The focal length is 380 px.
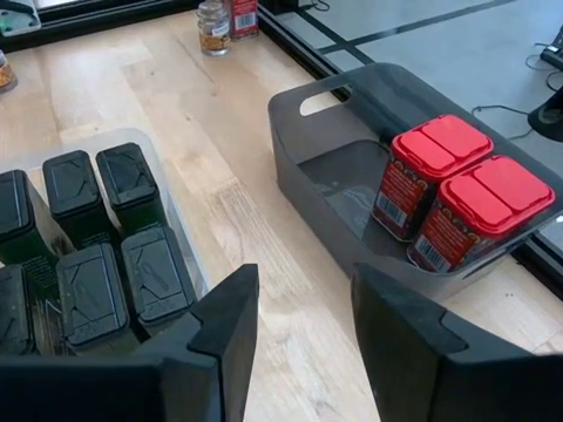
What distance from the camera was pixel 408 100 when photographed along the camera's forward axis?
35.4 centimetres

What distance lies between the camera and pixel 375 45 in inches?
91.52

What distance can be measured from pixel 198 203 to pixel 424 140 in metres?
0.20

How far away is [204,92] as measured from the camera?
456mm

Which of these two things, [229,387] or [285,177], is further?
[285,177]

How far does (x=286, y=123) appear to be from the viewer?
34.2 centimetres

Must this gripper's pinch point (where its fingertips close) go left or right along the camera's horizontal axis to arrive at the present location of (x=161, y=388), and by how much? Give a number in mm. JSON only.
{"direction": "left", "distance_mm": 18}

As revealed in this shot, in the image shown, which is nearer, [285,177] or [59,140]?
[285,177]

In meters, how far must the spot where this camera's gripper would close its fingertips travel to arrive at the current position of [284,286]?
0.19

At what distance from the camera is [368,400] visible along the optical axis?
0.24m

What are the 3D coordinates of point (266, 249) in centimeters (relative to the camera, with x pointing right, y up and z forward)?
(-1.2, -3.2, 31.6)

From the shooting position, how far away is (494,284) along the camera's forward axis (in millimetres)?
300

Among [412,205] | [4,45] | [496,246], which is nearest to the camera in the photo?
[496,246]

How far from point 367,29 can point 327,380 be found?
2590 millimetres

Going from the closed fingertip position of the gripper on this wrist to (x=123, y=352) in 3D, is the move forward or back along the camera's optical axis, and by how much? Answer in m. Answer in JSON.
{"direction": "forward", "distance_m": 0.081}

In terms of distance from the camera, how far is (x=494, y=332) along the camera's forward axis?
275 millimetres

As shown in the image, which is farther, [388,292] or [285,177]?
[285,177]

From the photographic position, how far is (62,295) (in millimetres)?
191

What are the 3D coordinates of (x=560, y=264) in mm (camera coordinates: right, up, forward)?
(213, -41, 295)

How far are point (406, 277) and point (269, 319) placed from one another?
4.07 inches

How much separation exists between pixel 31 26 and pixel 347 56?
1976mm

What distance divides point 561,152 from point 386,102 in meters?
1.77

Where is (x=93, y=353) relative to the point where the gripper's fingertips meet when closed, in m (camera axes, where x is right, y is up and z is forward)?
(-0.099, -0.051, 0.071)

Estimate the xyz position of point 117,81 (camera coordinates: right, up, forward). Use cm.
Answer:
(-20.6, 16.3, 46.6)

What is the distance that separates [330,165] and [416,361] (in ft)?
1.05

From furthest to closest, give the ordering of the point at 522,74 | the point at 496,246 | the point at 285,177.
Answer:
1. the point at 522,74
2. the point at 285,177
3. the point at 496,246

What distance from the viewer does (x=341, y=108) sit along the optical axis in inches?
15.64
